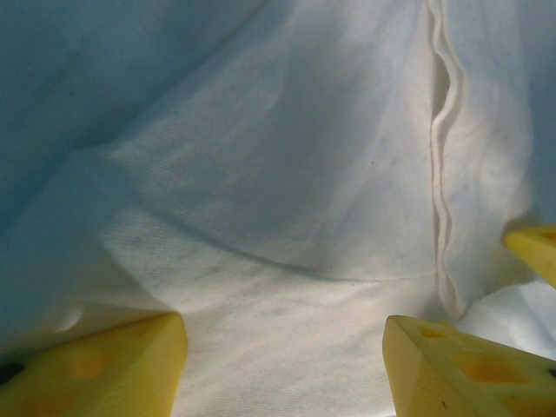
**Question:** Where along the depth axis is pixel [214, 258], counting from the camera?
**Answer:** 0.092 m.

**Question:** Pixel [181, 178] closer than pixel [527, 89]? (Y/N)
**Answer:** Y.

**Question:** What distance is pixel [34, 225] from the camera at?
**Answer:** 0.068 m.

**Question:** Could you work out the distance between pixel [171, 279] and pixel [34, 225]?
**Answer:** 0.033 m.

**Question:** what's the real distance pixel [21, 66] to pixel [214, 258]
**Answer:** 0.058 m.

